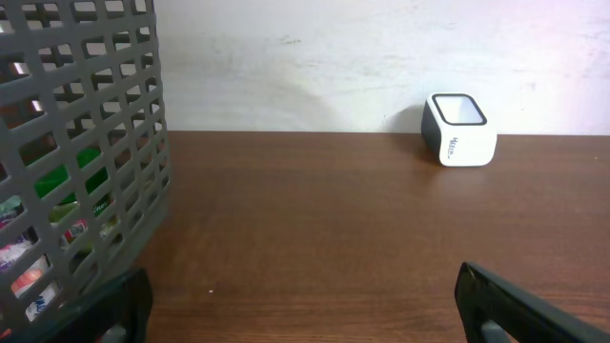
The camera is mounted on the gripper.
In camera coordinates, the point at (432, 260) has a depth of 12.9 inches.
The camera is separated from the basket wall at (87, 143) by 8.5 inches.
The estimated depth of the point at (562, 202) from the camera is 16.4 inches.
